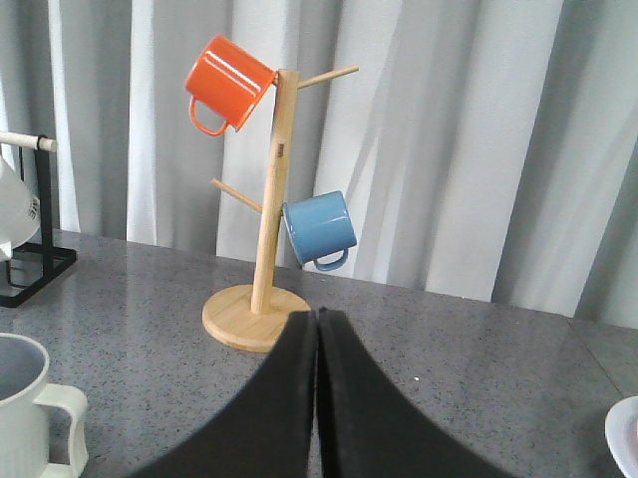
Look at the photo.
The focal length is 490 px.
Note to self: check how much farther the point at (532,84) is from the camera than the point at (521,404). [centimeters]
8.5
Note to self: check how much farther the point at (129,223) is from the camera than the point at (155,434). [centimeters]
32.5
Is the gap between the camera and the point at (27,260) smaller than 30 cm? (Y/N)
N
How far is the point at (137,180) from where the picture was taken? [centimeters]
69.4
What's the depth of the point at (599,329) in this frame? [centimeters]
68.0
